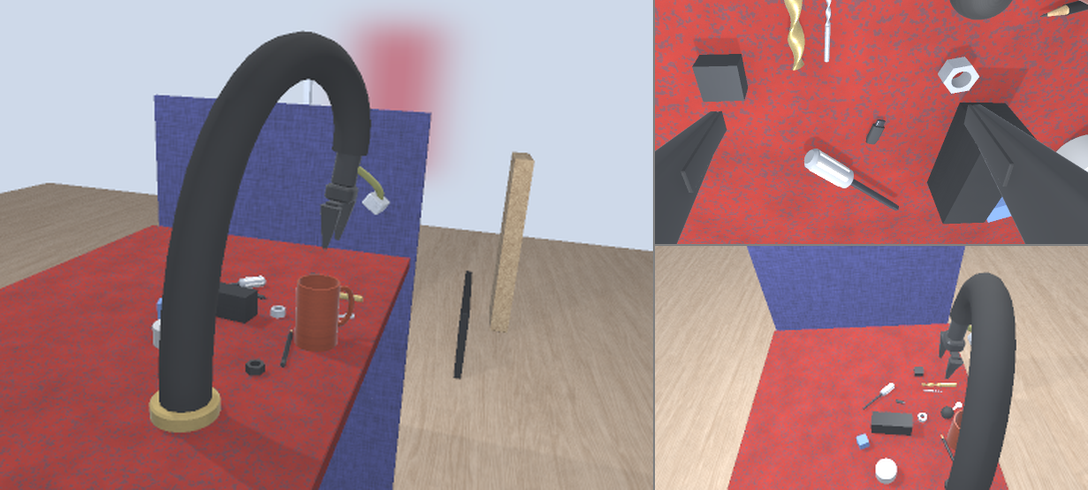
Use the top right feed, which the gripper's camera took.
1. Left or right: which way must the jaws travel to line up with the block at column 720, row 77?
left
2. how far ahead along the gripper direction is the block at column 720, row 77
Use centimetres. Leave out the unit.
10.1
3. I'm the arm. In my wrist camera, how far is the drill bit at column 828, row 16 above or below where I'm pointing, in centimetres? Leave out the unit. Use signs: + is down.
-0.4
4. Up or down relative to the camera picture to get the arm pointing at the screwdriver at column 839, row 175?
down
